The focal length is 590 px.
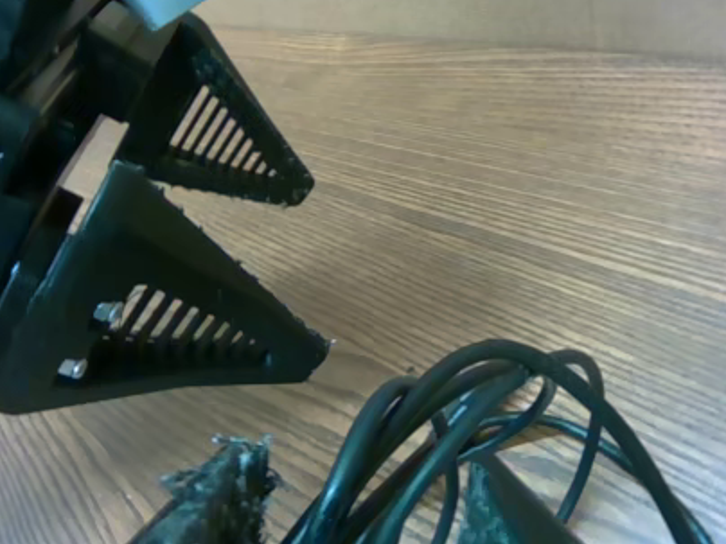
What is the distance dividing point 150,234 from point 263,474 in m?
0.057

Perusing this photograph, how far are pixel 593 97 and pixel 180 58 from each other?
0.252 m

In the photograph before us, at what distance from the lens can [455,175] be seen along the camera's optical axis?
0.353 m

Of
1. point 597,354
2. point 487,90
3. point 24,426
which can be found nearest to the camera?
point 597,354

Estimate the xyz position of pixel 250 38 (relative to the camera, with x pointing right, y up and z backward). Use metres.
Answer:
(-0.119, 0.248, -0.615)

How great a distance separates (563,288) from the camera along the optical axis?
10.74 inches

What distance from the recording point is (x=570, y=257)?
0.927ft

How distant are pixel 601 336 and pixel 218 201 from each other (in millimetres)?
291

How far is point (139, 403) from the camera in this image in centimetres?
33.0

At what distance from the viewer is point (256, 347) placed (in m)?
0.160

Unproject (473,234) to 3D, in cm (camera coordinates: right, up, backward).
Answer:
(6.0, 2.1, -31.6)

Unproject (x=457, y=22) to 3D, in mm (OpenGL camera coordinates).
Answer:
(72, 192, -443)

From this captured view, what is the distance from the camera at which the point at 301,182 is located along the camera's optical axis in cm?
24.0

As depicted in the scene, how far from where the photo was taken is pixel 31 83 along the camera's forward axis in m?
0.131

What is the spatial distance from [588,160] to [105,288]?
273 millimetres

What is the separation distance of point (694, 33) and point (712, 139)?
79mm

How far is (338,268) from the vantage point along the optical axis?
0.340 metres

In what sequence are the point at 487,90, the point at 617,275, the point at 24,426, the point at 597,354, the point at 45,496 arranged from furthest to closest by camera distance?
1. the point at 487,90
2. the point at 24,426
3. the point at 45,496
4. the point at 617,275
5. the point at 597,354

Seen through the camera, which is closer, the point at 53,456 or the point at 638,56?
the point at 53,456

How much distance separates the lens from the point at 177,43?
203 mm

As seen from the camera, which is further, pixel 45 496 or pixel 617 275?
pixel 45 496

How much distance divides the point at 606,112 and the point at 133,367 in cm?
30.1

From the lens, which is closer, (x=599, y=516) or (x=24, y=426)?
(x=599, y=516)
